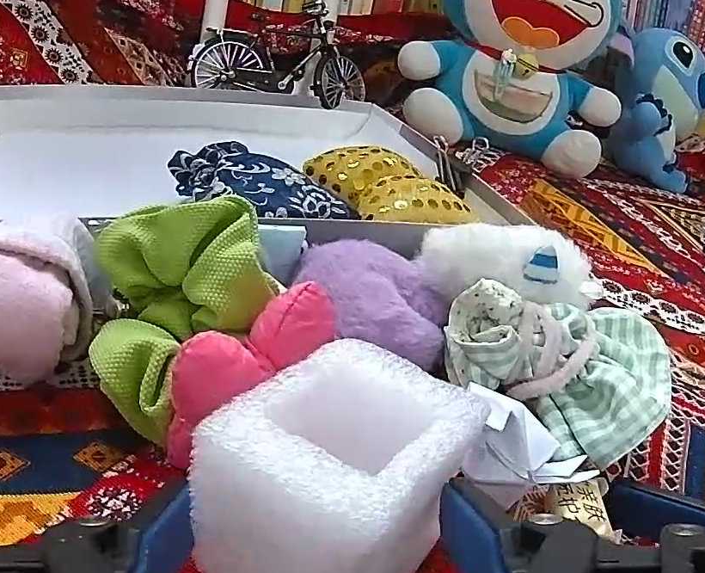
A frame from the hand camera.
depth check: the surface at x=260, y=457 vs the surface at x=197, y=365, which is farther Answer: I'd go with the surface at x=197, y=365.
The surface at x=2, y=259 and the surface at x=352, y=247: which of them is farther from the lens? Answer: It would be the surface at x=352, y=247.
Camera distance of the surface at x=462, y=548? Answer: About 114 mm from the camera.
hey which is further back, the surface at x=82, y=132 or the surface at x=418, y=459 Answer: Looks like the surface at x=82, y=132.
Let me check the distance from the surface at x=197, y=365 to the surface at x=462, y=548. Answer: Estimated: 93 mm.
